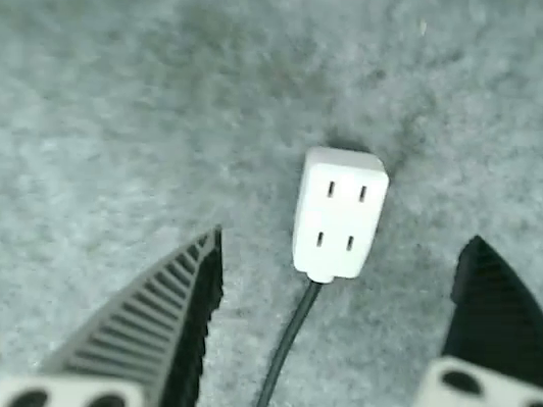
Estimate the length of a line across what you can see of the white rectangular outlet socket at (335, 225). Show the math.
Real size ≈ 5.6 cm
Endpoints: (325, 282), (350, 151)
Apparent size = √((350 - 325)² + (282 - 151)²) = 133 px
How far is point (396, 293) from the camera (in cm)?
20.7
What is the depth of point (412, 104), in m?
0.178
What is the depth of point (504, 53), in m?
0.169
